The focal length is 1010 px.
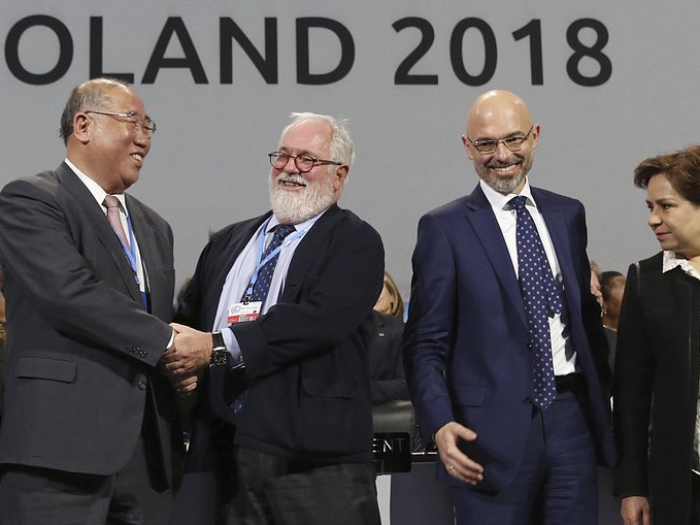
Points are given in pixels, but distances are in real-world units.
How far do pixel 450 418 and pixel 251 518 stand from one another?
56cm

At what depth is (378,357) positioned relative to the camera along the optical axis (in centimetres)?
442

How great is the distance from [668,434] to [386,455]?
2.45 ft

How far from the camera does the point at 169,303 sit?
2.62 metres

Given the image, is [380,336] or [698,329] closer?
[698,329]

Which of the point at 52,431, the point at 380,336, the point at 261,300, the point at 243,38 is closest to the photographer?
the point at 52,431

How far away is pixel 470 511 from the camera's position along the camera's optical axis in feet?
8.43

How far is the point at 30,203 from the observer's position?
238 cm

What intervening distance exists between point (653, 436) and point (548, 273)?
506mm

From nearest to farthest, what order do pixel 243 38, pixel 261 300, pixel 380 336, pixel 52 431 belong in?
pixel 52 431, pixel 261 300, pixel 380 336, pixel 243 38

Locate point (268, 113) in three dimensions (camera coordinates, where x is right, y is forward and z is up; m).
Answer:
(-0.54, 6.67, 0.98)

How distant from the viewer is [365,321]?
2.71 metres

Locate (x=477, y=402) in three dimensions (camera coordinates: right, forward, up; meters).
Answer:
(0.32, 2.57, -0.36)

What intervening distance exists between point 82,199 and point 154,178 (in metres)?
4.21

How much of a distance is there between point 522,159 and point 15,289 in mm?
1345

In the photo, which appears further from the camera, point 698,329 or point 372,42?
point 372,42

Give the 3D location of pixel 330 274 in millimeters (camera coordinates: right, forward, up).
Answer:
(-50, 2607, -32)

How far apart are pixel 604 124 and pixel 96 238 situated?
16.3ft

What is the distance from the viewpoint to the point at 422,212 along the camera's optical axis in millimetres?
6747

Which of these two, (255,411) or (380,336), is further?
(380,336)

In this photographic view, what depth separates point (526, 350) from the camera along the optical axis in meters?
2.58

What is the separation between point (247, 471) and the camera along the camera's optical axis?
2512 millimetres

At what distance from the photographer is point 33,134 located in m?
6.61
